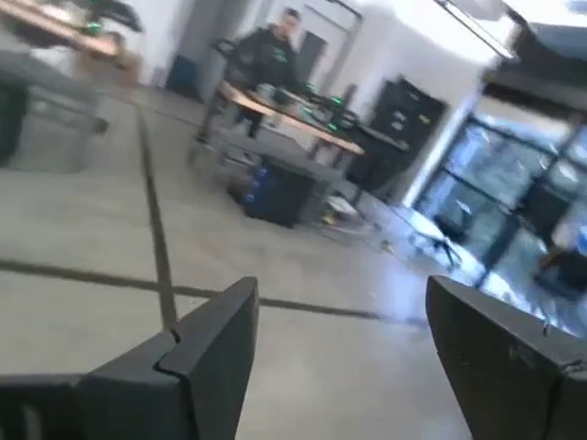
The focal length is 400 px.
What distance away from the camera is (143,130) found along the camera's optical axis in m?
3.920

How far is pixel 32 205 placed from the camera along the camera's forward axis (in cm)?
204.7

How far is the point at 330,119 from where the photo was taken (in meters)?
3.452

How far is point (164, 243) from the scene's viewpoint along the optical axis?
229.9cm

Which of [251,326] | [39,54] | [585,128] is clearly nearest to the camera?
[251,326]

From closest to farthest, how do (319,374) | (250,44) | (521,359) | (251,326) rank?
(521,359), (251,326), (319,374), (250,44)

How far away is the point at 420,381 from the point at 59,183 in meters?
2.393

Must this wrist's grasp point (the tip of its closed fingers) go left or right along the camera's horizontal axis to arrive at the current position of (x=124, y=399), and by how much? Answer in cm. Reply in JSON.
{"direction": "left", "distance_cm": 3.2}

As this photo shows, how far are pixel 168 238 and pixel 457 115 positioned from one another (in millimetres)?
4361

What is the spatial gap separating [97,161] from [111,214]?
28.26 inches

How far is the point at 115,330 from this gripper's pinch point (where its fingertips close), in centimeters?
168.6

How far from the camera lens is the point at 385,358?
2.274 meters

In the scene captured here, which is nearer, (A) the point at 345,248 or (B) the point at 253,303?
(B) the point at 253,303

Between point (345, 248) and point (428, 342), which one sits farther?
point (345, 248)

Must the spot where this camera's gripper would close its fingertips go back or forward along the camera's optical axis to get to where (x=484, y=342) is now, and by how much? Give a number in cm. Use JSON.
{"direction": "back", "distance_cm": 3.3}

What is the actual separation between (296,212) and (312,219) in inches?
15.37

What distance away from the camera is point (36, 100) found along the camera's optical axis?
8.219ft

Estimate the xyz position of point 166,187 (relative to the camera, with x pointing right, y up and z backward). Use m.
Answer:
(-0.948, 0.243, -3.004)

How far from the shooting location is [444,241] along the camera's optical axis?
15.272ft

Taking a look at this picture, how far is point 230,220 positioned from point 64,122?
132.4cm

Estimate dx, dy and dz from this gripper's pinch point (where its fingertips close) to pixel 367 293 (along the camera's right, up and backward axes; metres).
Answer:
(0.540, -0.534, -2.840)

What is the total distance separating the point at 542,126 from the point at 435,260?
73.12 inches

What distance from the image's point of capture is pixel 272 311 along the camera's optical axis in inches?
86.77

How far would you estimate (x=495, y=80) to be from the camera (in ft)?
16.134

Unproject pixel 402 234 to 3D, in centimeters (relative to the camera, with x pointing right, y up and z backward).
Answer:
(131.5, -16.9, -472.7)

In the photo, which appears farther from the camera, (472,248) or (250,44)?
(472,248)

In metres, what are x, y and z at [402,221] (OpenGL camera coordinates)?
(1.452, -0.025, -5.222)
